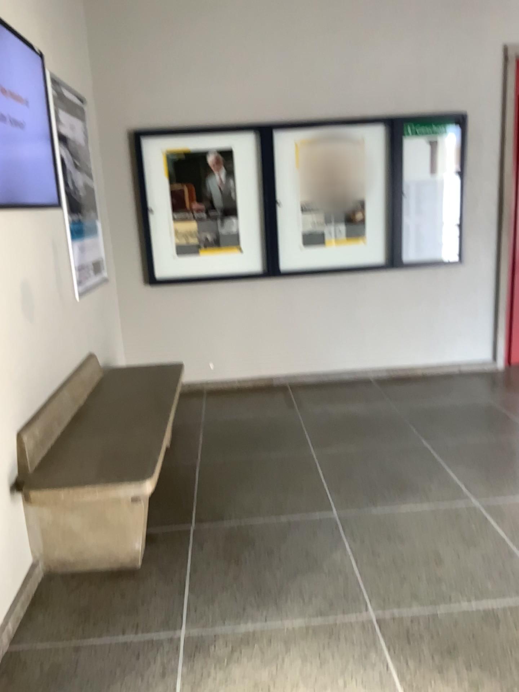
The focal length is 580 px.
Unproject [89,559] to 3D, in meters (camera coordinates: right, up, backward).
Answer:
(-0.71, -0.90, -2.42)

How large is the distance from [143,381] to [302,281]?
5.48 ft

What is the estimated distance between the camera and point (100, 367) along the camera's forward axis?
12.2 feet

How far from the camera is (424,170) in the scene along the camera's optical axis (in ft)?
14.5

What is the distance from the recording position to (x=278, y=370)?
4727 millimetres

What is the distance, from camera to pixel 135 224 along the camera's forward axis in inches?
173

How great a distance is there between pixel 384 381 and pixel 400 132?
1.92 metres

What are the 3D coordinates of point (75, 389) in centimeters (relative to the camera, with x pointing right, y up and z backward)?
(-97, -24, -305)

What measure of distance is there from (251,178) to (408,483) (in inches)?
99.3

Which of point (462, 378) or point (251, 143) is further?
point (462, 378)

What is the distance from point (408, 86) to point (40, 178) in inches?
115

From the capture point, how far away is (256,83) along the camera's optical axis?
4.22m

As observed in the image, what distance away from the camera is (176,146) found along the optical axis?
14.0ft

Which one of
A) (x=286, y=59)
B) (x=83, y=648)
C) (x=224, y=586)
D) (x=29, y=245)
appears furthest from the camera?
(x=286, y=59)

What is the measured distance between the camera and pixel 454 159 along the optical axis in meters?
4.41

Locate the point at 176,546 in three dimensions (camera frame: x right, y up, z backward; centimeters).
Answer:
(-38, -89, -257)

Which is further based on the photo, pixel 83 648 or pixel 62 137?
pixel 62 137

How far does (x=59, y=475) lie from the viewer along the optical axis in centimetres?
228

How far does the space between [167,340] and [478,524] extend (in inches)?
108

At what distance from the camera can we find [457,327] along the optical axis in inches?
186

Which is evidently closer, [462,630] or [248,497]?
[462,630]

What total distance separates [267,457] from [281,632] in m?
1.43

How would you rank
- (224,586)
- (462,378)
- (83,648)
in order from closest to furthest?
(83,648)
(224,586)
(462,378)
